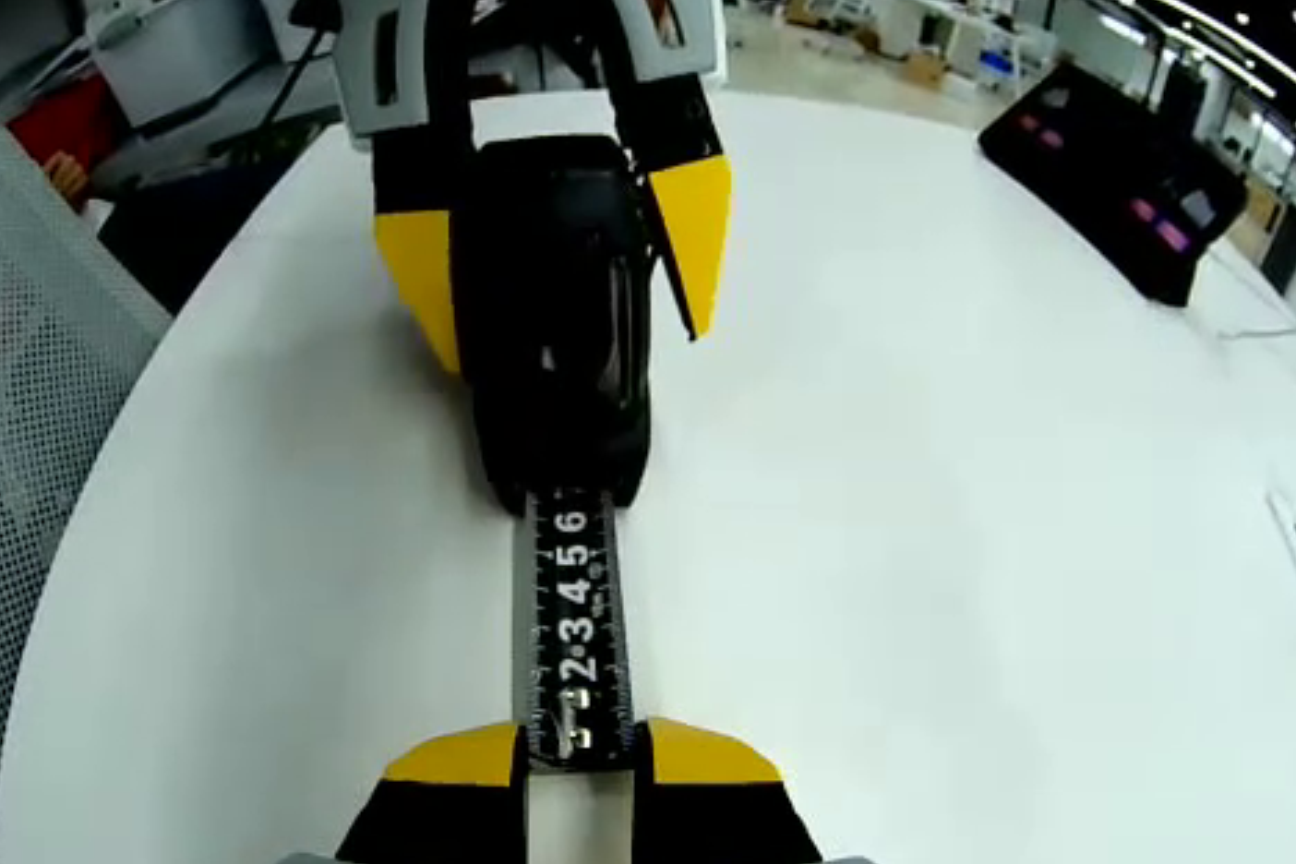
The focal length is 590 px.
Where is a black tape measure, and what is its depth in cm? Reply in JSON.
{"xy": [580, 696], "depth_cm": 11.8}
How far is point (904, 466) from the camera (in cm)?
17.0
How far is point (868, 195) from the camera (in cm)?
29.4
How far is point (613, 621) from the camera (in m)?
0.131
